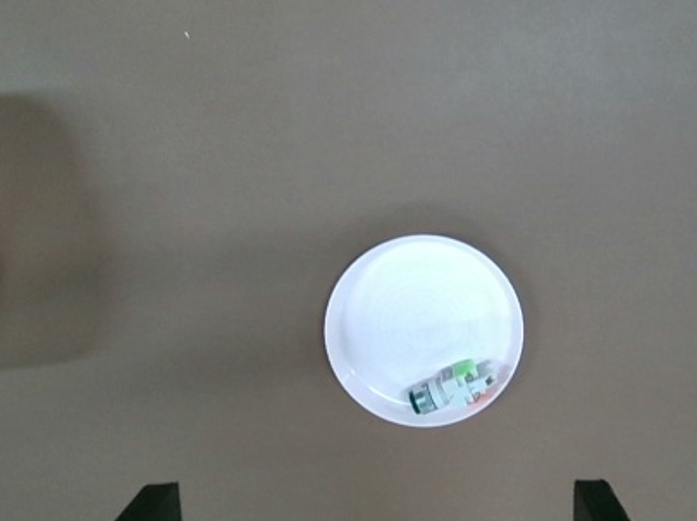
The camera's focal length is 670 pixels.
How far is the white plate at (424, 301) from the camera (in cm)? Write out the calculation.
Actual size ≈ 18.3 cm
Edge pixels: (326, 330), (522, 330)
Size in pixels = 522 - 326 = 196 px
Distance = focal length × actual size / size in pixels = 670 × 18.3 / 196 = 62.6 cm
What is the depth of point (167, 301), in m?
0.63
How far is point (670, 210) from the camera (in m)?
0.61
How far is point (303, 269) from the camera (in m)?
0.62
